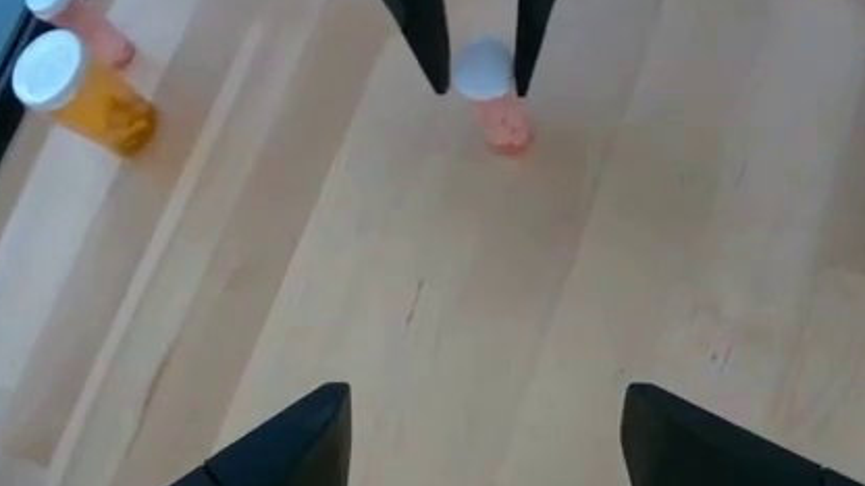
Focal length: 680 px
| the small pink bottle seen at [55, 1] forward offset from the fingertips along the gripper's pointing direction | 31.5 centimeters |
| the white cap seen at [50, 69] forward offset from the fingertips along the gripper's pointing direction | 27.9 centimeters |
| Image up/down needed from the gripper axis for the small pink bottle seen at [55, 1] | up |
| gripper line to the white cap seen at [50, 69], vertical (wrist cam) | 5.4 centimeters up |
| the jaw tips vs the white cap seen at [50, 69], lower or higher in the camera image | lower |
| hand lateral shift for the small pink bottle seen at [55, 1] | 21.9 centimeters left |
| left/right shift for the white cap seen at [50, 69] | 20.9 centimeters left |
